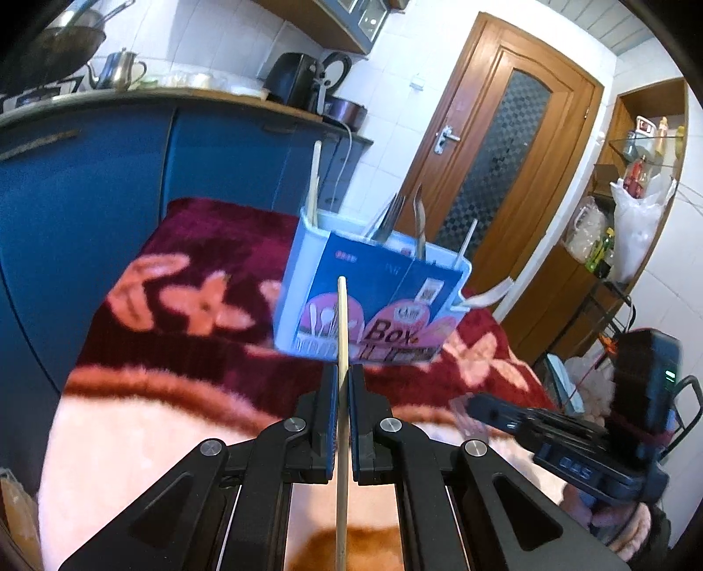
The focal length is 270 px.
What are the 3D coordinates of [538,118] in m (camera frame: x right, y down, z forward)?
(1.067, -1.003, 0.949)

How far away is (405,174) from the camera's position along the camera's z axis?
4.592 feet

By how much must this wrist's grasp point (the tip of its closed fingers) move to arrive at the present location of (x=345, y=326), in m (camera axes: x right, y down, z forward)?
(0.000, -0.022, 0.004)

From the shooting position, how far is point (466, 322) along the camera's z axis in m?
0.40

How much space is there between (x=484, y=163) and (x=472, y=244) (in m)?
0.48

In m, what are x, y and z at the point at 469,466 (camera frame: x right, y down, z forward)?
(0.033, 0.044, 0.057)

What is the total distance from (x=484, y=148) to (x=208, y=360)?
5.120ft

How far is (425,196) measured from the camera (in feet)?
4.59

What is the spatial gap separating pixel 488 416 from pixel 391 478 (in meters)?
0.13

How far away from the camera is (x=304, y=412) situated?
0.298ft

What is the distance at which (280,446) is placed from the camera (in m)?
0.07

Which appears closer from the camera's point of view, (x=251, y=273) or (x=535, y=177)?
(x=251, y=273)

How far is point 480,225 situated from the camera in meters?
1.37

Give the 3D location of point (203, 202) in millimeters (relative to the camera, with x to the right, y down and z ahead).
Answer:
(-254, -176, 415)

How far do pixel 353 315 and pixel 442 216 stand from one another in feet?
4.61

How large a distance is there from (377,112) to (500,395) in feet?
5.09

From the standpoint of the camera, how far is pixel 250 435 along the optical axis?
0.533 feet

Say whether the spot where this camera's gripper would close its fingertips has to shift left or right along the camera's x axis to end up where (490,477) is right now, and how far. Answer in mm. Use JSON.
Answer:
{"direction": "right", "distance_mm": 38}

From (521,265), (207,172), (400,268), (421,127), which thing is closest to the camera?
(400,268)

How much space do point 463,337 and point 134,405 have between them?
0.41 m

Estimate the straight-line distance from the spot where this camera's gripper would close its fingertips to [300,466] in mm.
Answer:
66

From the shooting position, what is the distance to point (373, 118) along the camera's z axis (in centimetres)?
130.2

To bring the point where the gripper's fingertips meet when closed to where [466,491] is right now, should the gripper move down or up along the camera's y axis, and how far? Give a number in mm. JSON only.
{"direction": "down", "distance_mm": 17}

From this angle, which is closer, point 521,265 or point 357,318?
point 357,318

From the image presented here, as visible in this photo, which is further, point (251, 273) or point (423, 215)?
point (251, 273)

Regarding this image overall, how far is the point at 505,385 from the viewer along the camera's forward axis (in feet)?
1.01

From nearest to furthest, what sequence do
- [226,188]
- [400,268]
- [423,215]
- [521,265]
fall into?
[400,268], [423,215], [226,188], [521,265]
